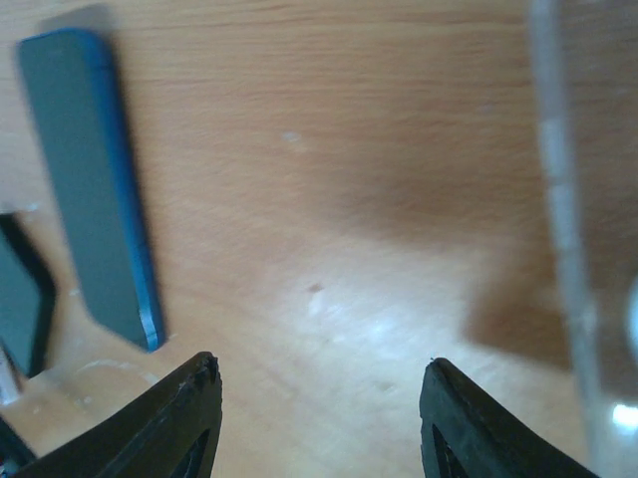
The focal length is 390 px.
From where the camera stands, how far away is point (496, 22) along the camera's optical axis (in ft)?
0.261

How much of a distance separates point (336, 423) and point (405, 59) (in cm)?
12.3

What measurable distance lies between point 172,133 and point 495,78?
11.5 centimetres

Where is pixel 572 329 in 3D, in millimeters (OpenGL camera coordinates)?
(58, -21, -88)

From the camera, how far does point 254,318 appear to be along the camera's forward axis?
0.501ft

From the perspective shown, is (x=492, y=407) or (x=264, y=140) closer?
(x=492, y=407)

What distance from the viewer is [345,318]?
0.126 m

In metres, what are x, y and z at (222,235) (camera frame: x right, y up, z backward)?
(-0.037, 0.001, -0.149)

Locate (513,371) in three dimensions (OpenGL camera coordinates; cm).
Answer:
(5.0, -3.4, -9.9)

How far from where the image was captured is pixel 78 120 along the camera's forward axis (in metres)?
0.168

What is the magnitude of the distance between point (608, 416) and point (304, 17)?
12.3cm

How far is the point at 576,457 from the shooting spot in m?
0.096

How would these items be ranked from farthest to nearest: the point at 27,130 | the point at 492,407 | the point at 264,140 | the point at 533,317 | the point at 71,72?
the point at 27,130, the point at 71,72, the point at 264,140, the point at 533,317, the point at 492,407

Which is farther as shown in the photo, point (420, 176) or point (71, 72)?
point (71, 72)

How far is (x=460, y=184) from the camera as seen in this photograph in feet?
0.307

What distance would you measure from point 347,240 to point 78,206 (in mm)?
149

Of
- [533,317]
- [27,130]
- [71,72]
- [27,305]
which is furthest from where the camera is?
[27,305]

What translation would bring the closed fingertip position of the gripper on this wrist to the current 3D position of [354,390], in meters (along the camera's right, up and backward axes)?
(0.011, -0.020, -0.037)

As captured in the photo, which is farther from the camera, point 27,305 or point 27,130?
point 27,305

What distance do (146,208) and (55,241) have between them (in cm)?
11.5

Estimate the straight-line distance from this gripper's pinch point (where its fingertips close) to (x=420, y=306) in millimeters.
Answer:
33

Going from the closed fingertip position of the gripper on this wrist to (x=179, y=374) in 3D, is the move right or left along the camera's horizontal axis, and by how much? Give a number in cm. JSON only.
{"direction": "left", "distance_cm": 3.0}

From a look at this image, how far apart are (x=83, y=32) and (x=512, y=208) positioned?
164 millimetres

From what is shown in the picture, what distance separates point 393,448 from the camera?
13.1 cm

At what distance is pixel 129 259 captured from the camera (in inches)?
7.01

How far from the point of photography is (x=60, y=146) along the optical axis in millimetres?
185

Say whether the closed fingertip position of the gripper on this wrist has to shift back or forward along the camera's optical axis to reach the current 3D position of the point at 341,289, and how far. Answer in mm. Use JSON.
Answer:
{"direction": "forward", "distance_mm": 28}
